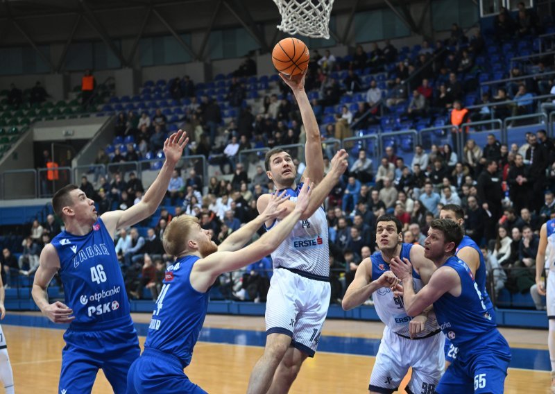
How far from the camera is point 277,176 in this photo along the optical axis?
6.33 metres

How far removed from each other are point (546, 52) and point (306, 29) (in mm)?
11008

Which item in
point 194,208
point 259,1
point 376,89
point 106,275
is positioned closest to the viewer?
point 106,275

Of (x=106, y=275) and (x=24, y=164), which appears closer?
(x=106, y=275)

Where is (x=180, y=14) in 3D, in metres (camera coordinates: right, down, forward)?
(-3.85, -7.21, 30.34)

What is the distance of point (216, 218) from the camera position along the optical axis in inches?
696

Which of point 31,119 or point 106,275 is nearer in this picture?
point 106,275

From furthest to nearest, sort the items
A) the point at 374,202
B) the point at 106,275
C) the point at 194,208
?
the point at 194,208 → the point at 374,202 → the point at 106,275

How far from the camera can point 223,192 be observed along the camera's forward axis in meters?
18.9

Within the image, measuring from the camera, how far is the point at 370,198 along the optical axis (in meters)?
16.1

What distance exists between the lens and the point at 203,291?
495 centimetres

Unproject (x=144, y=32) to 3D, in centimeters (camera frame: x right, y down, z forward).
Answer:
(-537, -666, 3108)

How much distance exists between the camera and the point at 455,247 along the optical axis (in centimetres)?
574

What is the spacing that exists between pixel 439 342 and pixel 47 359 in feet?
26.0

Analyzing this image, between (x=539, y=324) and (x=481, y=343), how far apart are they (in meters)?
8.13

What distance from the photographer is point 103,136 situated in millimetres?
28203

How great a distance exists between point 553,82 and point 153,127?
13.7 meters

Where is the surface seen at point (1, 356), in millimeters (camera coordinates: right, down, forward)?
(-2752, 1596, 7676)

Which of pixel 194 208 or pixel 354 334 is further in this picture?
pixel 194 208

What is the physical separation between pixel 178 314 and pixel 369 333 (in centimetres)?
902

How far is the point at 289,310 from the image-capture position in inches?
235

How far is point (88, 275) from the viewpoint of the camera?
575 centimetres

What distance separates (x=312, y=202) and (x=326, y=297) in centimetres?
97
